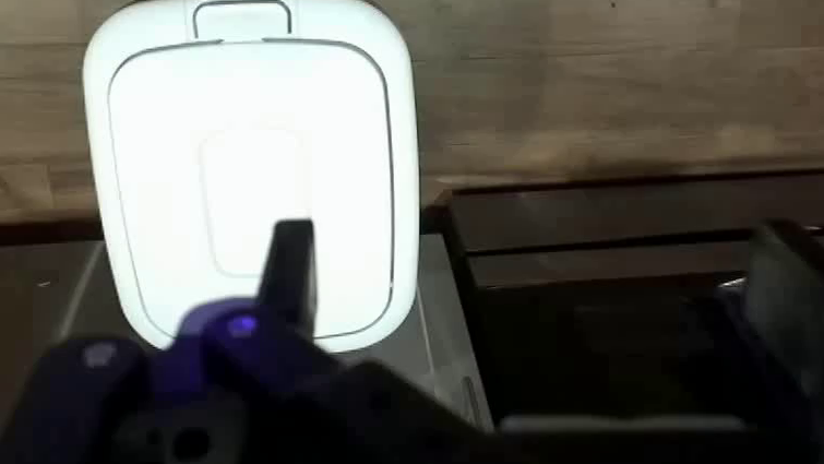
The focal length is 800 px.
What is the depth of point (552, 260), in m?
1.148
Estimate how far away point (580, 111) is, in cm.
137.0
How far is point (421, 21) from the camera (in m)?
1.309
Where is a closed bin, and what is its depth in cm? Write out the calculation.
Pixel: (253, 156)
Endpoints: (90, 151), (416, 124)
Size in pixels = √((416 − 90)² + (151 − 124)²) = 327 px
Real size ≈ 30.5 cm
Distance = focal length × real size / size in pixels = 800 × 30.5 / 327 = 74.6 cm
